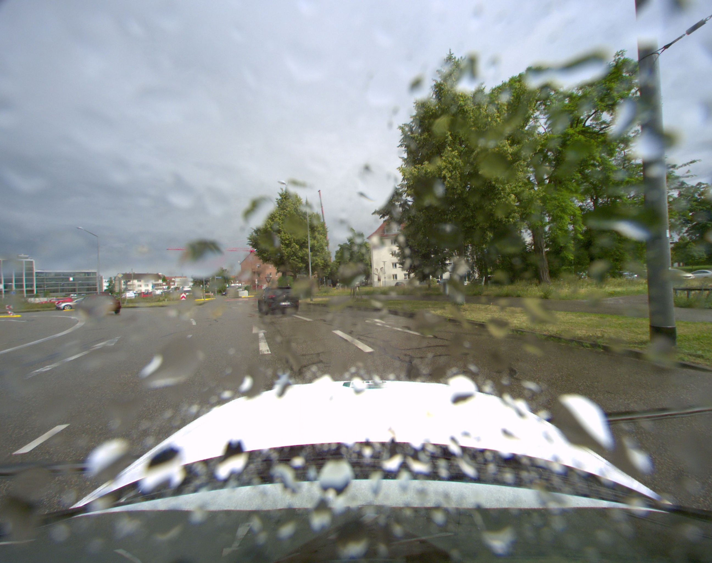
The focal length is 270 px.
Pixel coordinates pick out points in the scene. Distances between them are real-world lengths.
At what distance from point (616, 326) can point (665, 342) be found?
198 centimetres

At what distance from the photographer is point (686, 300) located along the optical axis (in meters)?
10.4

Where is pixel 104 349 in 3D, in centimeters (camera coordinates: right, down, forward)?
(-675, 181, 701)

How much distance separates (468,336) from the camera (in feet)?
23.0

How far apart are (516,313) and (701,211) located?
6205 centimetres

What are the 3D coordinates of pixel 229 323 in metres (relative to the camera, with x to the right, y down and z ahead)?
(-5.65, 1.86, 11.46)

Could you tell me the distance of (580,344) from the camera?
5.77m

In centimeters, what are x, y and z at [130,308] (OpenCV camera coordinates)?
(-2539, 308, 2935)

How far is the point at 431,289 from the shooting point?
2567 centimetres

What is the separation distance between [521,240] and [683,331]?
2475 centimetres

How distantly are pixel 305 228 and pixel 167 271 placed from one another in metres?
17.0

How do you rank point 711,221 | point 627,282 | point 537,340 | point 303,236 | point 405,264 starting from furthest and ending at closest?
point 711,221, point 405,264, point 303,236, point 627,282, point 537,340

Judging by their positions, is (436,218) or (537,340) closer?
(537,340)

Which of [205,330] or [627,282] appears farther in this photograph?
[627,282]

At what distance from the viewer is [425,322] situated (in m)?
9.69

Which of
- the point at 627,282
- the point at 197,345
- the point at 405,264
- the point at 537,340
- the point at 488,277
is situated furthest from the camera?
the point at 488,277

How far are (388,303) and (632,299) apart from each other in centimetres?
1264

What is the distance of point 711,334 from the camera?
5740 millimetres

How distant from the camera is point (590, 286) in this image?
16894mm

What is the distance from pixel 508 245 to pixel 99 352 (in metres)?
30.7

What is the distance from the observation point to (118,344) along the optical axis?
25.4 feet

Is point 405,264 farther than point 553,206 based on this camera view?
Yes

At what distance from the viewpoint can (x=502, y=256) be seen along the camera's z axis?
26.4 m
